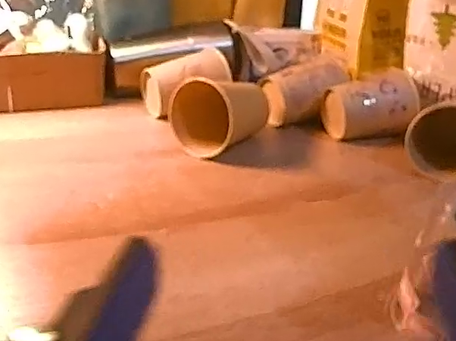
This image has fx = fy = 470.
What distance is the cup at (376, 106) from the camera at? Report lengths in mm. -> 460 millimetres.
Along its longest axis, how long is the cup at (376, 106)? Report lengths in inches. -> 4.0 inches.
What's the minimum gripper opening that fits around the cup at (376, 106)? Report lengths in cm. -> 6.1 centimetres.
